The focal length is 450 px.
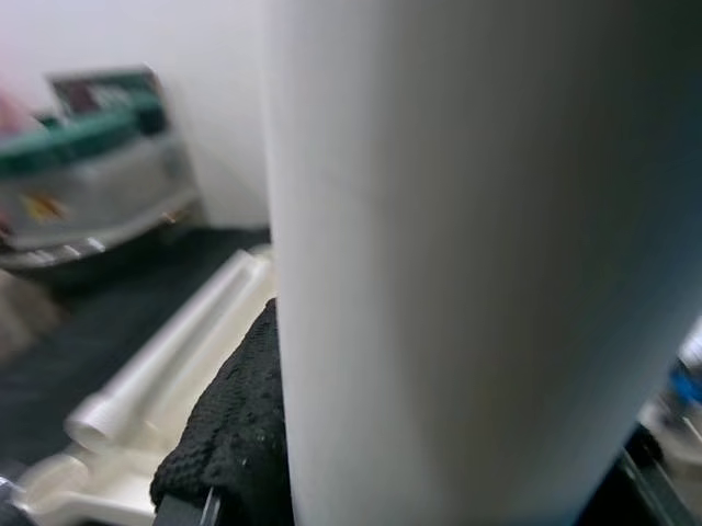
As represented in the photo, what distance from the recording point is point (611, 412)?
6.0 centimetres

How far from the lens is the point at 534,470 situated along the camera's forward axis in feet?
0.206

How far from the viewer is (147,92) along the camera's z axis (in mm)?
861

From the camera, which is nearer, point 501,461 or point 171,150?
point 501,461

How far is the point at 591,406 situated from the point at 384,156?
42 mm

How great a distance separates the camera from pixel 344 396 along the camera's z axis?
0.208ft

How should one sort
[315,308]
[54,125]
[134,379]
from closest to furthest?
[315,308]
[134,379]
[54,125]

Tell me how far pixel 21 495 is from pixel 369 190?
0.531 metres

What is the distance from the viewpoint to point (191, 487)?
0.061 meters

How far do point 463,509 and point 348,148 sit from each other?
5.6 cm

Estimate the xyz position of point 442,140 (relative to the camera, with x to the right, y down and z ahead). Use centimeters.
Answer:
(0.9, -1.2, 4.5)

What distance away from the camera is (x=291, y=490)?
72 mm

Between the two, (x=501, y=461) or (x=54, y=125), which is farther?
(x=54, y=125)

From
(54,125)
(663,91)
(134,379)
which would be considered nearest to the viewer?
(663,91)

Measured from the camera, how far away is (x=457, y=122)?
0.044 m

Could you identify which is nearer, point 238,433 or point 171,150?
point 238,433

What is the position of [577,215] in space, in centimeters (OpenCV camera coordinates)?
(2.3, -0.5, 4.6)

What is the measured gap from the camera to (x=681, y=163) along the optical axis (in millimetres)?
42

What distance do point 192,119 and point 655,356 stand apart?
37.46 inches

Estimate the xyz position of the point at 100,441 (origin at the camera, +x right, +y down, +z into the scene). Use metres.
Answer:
(-0.249, 0.177, 0.435)

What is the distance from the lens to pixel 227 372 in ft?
0.238

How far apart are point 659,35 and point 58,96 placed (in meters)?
1.096
